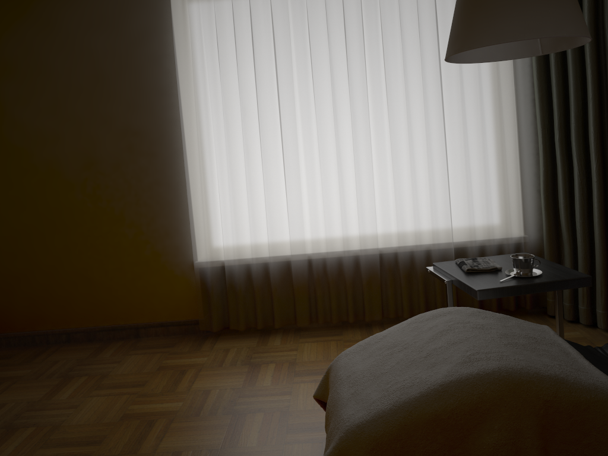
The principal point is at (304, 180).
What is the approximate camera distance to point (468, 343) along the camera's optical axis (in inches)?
63.7

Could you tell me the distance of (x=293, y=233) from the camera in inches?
127

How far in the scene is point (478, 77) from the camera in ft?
10.3

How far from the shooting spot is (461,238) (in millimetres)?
3245

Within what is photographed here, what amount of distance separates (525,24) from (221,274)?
2.39 m

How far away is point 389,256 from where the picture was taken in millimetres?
3248

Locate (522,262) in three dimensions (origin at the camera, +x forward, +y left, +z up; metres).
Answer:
(2.24, -0.94, -0.35)

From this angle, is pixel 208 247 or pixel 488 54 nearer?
pixel 488 54

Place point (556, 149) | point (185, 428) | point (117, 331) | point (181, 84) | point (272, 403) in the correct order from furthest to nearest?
point (117, 331) > point (181, 84) > point (556, 149) > point (272, 403) > point (185, 428)

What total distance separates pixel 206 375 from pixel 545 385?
1.85 metres

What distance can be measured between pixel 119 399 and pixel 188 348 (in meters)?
0.64

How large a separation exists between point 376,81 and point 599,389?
213 cm

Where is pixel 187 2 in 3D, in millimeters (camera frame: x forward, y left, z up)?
(3181, 704, 1084)

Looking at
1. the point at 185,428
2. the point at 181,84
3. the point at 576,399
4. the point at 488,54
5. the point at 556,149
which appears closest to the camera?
the point at 576,399

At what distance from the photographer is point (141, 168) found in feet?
11.0

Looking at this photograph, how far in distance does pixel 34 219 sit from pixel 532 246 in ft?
10.4

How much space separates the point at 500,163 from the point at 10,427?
2.92 meters

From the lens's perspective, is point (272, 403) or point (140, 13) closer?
point (272, 403)

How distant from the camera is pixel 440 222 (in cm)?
321

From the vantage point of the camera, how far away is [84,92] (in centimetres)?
334

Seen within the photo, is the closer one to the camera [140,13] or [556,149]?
[556,149]

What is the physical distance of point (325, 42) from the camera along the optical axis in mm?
3186

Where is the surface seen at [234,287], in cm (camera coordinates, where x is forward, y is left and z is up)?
(329, 43, -67)
